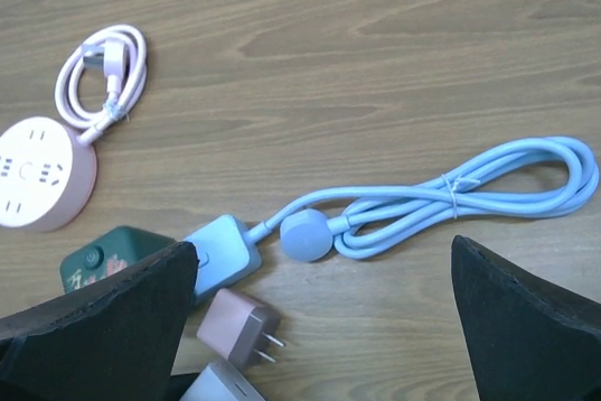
Operator: A horizontal line sweeps down the photo from the top edge. Which of the green plug-in adapter at (x=123, y=246) or the white charger at (x=38, y=174) does it touch first?
Robot: The white charger.
Operator: In the picture, is moving to the green plug-in adapter at (x=123, y=246) from the centre a move towards or away from the right edge?
Robot: Away from.
Operator: If the robot kept only the right half of the image, would the green plug-in adapter at (x=123, y=246) still be visible?
Robot: No.
